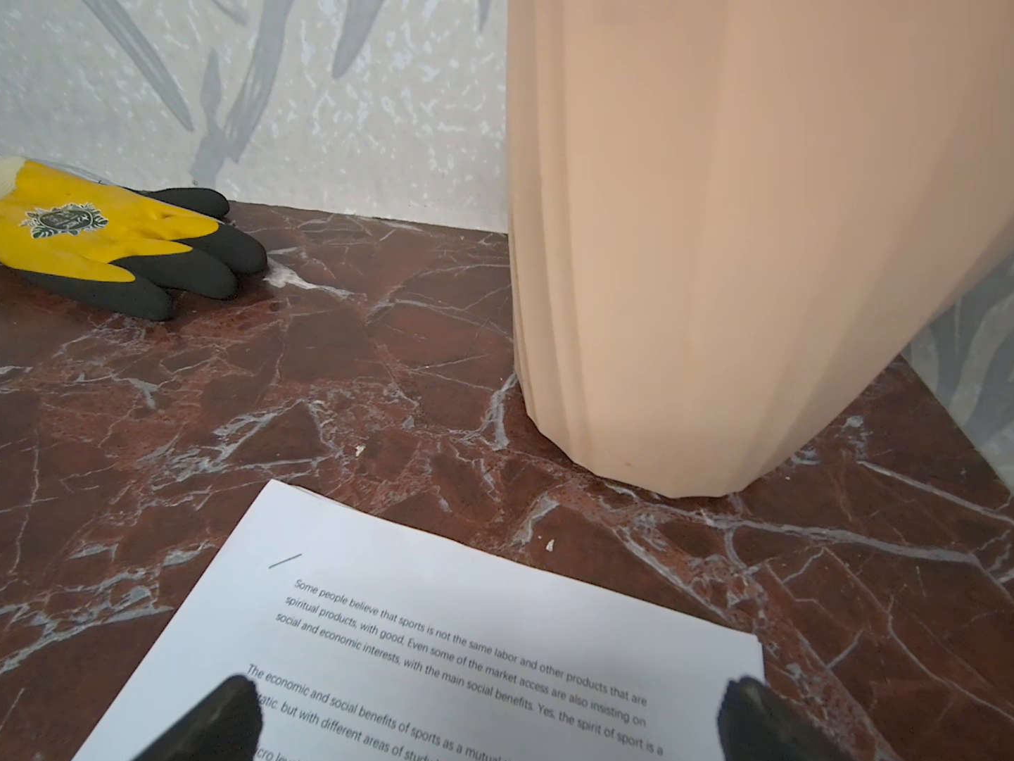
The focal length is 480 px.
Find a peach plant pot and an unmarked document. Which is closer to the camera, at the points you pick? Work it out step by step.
Peach plant pot: pixel (741, 255), depth ≈ 13.3 cm
Unmarked document: pixel (470, 585), depth ≈ 19.4 cm
Comparison: 13.3 < 19.4
Answer: peach plant pot
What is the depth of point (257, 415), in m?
0.25
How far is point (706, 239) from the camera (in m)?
0.13
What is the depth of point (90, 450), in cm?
22.6
